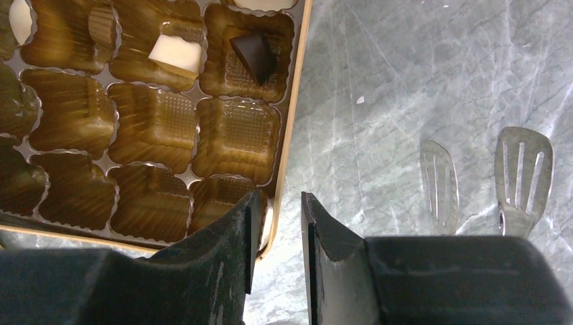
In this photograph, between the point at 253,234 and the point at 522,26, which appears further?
the point at 522,26

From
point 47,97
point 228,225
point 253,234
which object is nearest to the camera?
point 228,225

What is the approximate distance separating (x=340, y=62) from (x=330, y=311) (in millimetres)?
161

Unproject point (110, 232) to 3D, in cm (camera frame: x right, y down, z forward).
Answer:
(-10.1, 4.0, 16.2)

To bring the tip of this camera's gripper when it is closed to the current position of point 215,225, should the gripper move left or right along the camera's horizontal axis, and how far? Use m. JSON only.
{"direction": "left", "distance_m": 0.020}

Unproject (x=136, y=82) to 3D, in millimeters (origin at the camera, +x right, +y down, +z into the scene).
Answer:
(-81, -41, 152)

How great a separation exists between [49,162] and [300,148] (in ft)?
0.487

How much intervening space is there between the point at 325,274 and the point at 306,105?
0.150 metres

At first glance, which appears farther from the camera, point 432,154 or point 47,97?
point 432,154

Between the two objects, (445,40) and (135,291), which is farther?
(445,40)

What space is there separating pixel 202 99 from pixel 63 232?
107mm

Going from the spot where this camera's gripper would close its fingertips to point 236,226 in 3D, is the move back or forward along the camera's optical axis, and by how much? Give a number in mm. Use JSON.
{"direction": "back", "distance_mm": 50}

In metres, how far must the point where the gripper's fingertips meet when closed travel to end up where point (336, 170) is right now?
0.071

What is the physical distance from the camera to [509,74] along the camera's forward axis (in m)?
0.189

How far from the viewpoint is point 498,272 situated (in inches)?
1.29

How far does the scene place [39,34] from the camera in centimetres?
14.7

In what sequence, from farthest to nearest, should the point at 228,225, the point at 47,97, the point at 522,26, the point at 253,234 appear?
the point at 522,26
the point at 47,97
the point at 253,234
the point at 228,225

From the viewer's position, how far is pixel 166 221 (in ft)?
0.578

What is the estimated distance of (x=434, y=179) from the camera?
0.684 feet

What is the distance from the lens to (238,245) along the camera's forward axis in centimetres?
9.6

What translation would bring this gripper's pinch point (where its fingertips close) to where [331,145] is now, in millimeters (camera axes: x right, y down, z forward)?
(33, -29, 55)

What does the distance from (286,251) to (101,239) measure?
0.402 ft

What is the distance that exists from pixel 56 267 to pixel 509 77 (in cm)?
24.0

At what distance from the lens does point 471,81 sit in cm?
19.1

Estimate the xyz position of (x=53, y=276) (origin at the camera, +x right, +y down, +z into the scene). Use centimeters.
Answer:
(-2.6, 1.3, 3.2)

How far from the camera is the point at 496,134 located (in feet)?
0.654

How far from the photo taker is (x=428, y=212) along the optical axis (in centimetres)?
21.5
